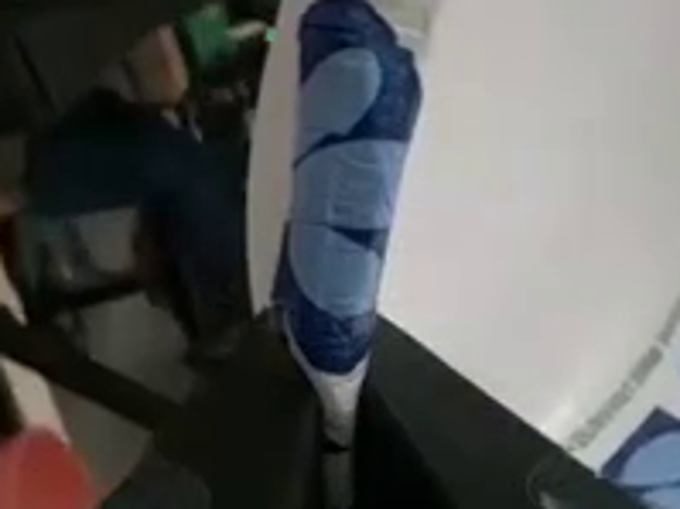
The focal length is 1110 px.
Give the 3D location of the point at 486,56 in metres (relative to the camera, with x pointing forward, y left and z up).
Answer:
(0.159, -0.020, 0.028)

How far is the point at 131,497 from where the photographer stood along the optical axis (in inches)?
2.71

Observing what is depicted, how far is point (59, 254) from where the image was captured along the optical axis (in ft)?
10.327

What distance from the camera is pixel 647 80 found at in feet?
0.584

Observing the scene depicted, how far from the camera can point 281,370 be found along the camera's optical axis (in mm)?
90

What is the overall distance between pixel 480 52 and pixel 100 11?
1.948ft

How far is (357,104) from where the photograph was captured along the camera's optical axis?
9.0cm

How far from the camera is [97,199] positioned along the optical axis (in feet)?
8.759

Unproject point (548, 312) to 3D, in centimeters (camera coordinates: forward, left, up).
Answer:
(17.7, -3.2, -0.9)

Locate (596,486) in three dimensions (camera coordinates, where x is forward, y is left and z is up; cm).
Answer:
(7.2, -1.6, -1.4)

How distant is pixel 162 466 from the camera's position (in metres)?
0.073

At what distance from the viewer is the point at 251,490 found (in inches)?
2.76

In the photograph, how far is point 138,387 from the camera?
810mm

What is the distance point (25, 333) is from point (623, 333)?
647mm

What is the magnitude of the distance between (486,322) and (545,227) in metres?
0.018
